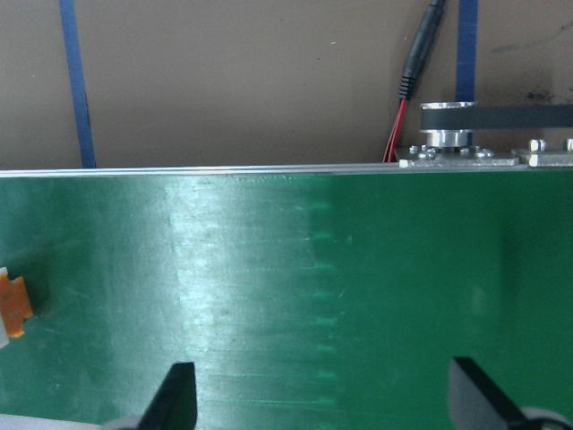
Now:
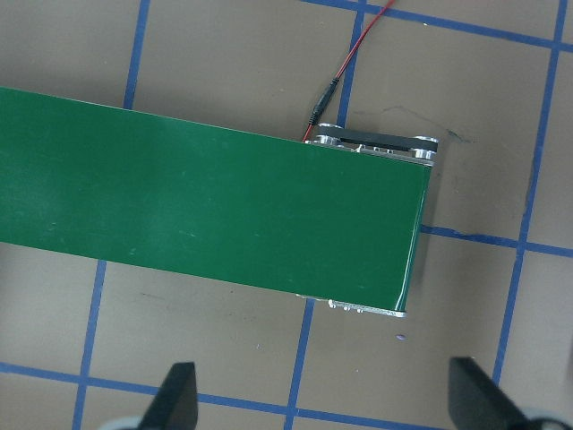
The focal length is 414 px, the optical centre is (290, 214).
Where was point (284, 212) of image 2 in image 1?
[380, 316]
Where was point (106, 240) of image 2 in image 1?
[87, 393]
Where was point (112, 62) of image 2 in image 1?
[42, 73]
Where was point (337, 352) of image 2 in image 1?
out of view
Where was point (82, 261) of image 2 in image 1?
hidden
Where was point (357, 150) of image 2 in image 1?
[534, 162]
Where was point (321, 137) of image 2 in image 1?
[433, 134]
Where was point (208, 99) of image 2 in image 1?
[205, 98]
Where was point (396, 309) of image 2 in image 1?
out of view
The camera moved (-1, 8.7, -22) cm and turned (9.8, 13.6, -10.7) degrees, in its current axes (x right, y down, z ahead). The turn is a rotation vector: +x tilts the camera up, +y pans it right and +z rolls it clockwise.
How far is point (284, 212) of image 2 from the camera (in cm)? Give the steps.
Same point in image 1: (380, 316)
Lens distortion: small
With the camera's turn undone = (380, 316) rotated by (-9.8, -13.6, 10.7) degrees = (255, 399)
Parallax in y = 399 - 212 = 187 px
Pixels from centre = 399 - 214 = 185 px
Depth = (focal length × move down - pixels from centre × move ahead) / parallax = (414 × 8.7 - 185 × (-22)) / 187 = (3601.8 - (-4070)) / 187 = 7671.8 / 187 = 41.0 cm
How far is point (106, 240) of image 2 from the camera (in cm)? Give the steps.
Same point in image 1: (87, 393)
Lens distortion: small
With the camera's turn undone = (87, 393) rotated by (-9.8, -13.6, 10.7) degrees = (-134, 464)
Parallax in x = -134 - 106 = -240 px
Pixels from centre = -134 - 290 = -424 px
Depth = (focal length × move right - pixels from centre × move ahead) / parallax = (414 × (-1) - (-424) × (-22)) / (-240) = (-414 - 9328) / (-240) = -9742 / (-240) = 40.6 cm
